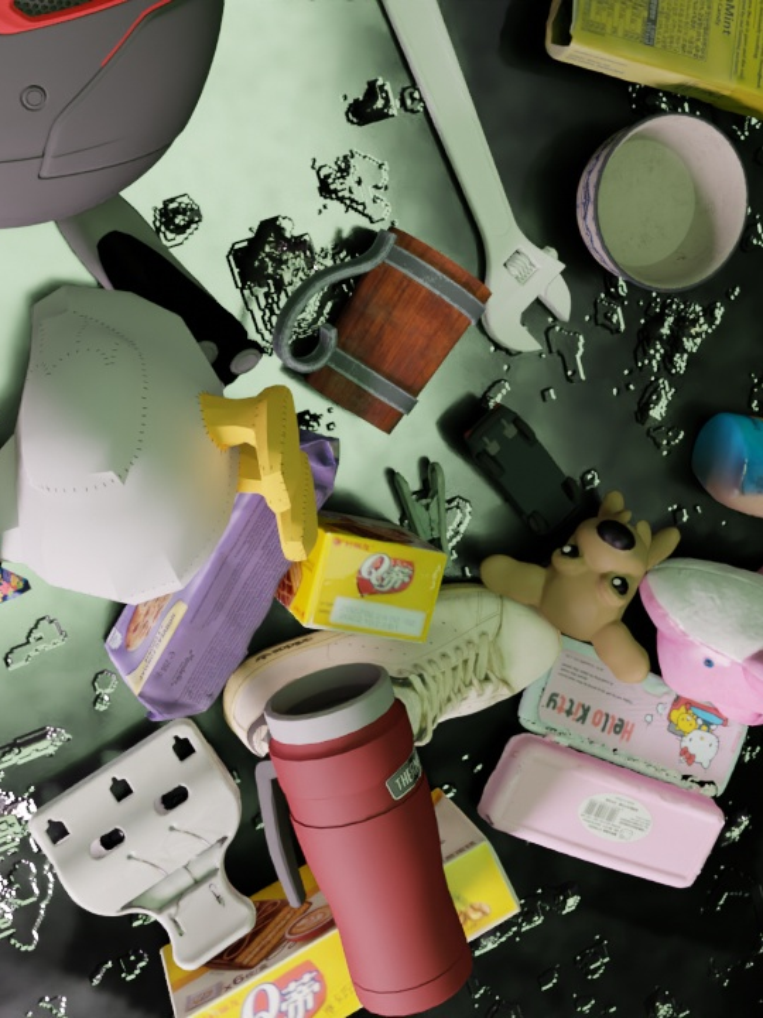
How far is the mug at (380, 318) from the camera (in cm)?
81.6
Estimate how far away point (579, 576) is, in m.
0.843
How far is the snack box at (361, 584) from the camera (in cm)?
83.8
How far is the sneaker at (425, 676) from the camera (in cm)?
87.0
